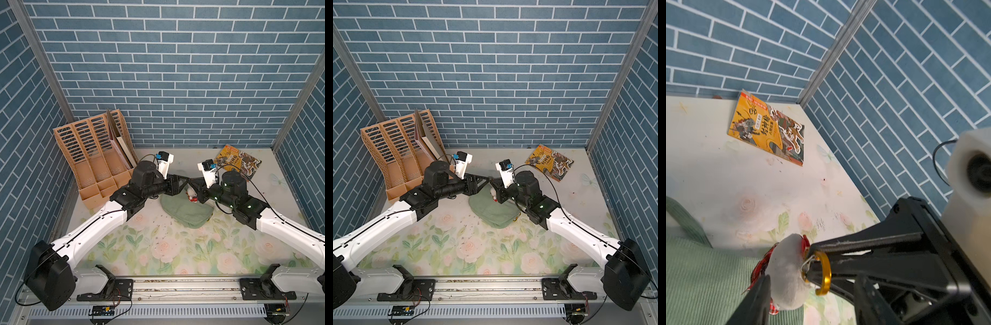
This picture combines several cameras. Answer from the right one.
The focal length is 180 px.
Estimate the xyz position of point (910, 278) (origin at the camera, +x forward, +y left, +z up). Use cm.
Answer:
(10.4, -4.6, -6.2)

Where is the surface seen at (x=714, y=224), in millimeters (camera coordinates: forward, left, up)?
(314, 212, -107)

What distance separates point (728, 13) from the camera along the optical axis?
0.389m

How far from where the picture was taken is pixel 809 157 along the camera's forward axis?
2.035ft

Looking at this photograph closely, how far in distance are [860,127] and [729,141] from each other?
457 mm

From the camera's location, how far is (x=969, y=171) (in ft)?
0.315

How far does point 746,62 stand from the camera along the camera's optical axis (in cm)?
50.3

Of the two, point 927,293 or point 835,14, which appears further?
point 835,14

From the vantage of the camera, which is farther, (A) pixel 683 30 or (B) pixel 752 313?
(A) pixel 683 30

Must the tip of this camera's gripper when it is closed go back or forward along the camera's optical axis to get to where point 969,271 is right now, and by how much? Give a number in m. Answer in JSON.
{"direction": "forward", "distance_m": 0.022}

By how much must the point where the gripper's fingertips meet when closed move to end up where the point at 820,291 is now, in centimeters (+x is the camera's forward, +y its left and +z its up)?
(2.2, -0.3, -2.2)

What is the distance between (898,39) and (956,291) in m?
0.654

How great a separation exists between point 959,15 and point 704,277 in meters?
0.777

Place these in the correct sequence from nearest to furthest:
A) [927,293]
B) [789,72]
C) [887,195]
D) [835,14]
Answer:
[927,293] < [835,14] < [789,72] < [887,195]

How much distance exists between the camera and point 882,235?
0.129 metres

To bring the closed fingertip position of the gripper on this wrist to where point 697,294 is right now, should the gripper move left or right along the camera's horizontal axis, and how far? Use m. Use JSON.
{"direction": "left", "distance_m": 0.188}

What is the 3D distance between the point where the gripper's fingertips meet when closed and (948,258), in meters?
0.085

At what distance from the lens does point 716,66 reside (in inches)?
17.96

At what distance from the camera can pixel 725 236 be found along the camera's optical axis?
315mm

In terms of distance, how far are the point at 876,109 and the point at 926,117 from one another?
0.157 meters

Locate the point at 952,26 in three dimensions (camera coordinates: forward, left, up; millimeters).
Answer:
(526, -317, 328)

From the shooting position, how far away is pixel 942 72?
1.804ft

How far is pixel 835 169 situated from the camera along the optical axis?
0.687 meters

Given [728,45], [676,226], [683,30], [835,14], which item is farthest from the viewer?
[835,14]

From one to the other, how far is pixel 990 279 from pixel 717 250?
1.143 feet

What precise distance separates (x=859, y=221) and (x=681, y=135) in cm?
53.3

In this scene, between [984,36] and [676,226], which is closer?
[676,226]
